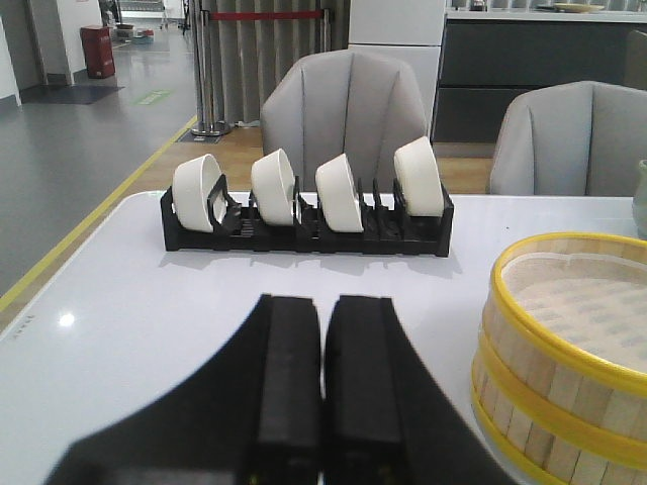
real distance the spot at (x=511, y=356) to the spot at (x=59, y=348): 44.5 centimeters
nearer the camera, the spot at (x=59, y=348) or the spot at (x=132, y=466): the spot at (x=132, y=466)
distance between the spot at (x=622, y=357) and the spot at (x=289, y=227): 45.2 centimeters
